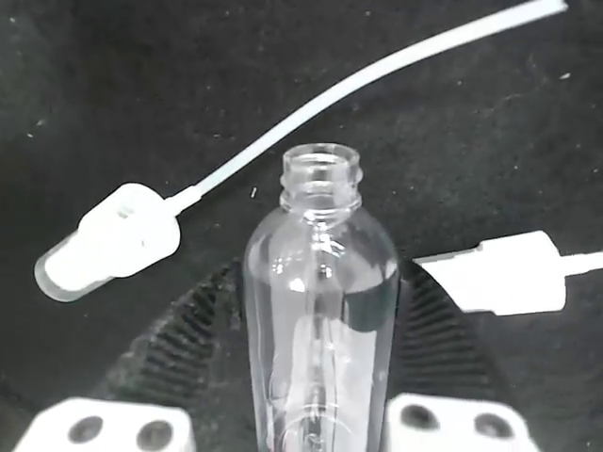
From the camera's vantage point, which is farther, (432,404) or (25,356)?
(25,356)

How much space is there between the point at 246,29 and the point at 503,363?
0.459 feet

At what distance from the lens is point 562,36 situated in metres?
0.107

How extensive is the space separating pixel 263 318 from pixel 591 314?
112 mm

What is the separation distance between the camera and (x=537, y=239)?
0.416 ft

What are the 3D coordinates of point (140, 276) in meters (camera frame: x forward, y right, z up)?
(0.142, -0.052, -0.019)

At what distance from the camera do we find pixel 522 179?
0.124 m

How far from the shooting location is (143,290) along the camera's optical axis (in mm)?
145

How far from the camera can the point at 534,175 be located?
0.405 ft

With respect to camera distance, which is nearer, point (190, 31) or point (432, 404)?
point (432, 404)

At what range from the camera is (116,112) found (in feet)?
0.388

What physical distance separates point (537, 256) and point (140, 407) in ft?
0.357

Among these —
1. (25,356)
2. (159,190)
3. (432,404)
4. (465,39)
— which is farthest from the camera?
(25,356)

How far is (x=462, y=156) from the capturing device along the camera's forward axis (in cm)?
12.1

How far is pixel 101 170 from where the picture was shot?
126 mm

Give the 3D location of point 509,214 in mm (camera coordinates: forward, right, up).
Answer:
(129, 64, 2)

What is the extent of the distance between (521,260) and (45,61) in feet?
0.462

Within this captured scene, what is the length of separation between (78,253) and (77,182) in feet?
0.072

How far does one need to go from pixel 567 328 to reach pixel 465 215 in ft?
0.195

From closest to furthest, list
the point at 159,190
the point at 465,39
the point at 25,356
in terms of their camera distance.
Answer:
the point at 465,39
the point at 159,190
the point at 25,356

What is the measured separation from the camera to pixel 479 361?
9.0 centimetres

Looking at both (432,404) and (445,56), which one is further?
(445,56)

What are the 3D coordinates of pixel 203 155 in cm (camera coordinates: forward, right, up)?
(12.3, -2.7, 1.8)
